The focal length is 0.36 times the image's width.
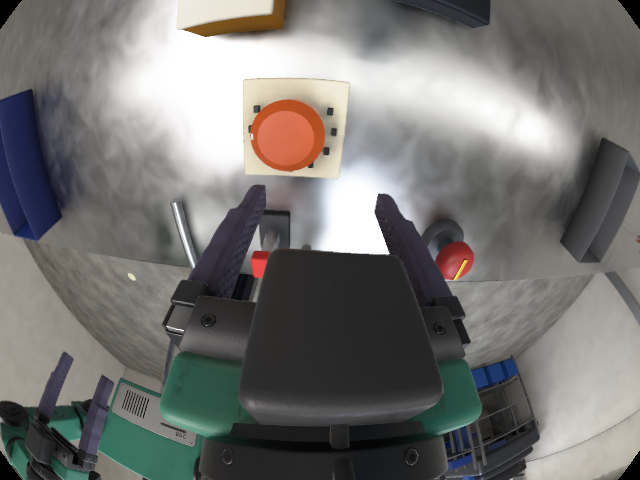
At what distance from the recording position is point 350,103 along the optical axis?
0.689ft

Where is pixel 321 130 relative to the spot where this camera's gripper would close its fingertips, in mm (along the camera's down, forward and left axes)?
(-62, 13, 0)

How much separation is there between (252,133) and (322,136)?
2.38 inches

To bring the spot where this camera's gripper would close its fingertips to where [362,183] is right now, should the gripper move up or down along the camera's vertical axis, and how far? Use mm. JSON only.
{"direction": "up", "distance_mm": 37}

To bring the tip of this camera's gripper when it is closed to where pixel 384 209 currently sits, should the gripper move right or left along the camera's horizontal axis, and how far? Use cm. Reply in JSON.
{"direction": "right", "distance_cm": 4.1}

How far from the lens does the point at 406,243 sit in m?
0.113

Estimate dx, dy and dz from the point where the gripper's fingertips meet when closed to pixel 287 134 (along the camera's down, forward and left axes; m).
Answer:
(-0.056, 0.008, 0.028)

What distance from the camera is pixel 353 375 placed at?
0.029m

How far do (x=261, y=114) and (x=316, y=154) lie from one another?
0.059m

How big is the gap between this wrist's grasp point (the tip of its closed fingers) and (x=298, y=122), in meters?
0.066

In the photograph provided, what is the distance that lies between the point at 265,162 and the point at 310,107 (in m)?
0.063

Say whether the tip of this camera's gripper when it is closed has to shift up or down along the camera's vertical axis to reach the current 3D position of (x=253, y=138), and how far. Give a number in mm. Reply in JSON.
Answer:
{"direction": "up", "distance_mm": 57}

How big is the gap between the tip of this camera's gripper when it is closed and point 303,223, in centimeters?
13.5

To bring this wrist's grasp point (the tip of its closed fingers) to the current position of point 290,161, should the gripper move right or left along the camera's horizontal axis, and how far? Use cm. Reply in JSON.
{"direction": "left", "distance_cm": 2.6}

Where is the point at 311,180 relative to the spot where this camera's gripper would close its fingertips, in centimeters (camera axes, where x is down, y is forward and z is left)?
(-3.9, 9.8, 1.1)

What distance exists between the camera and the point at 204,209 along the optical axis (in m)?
0.285

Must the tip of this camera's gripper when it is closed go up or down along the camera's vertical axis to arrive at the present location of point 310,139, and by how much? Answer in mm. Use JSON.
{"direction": "up", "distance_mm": 52}

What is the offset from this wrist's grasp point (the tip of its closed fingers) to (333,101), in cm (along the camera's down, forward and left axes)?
(-10.8, 3.7, -1.2)

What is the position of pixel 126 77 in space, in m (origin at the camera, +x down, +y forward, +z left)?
(-0.205, 0.164, 0.244)

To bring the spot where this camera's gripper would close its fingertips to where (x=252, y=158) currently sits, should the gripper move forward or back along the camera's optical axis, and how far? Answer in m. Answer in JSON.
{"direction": "forward", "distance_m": 0.072}
